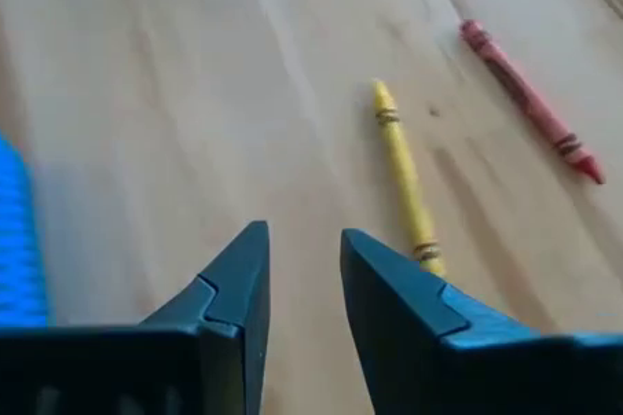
how much to nudge the hand left or right for the red crayon near (527,99) 10.4 centimeters to the right
in gripper-cam coordinates, is the red crayon near (527,99) an up move or a down move? up
Which way is the yellow crayon near (403,175) from the gripper, left or right? right
By how much should the gripper move forward to bring its tips level with the yellow crayon near (403,175)? roughly 8.4 centimeters
Give the depth of the red crayon near (527,99) relative to the camera. roughly 20.0 centimeters
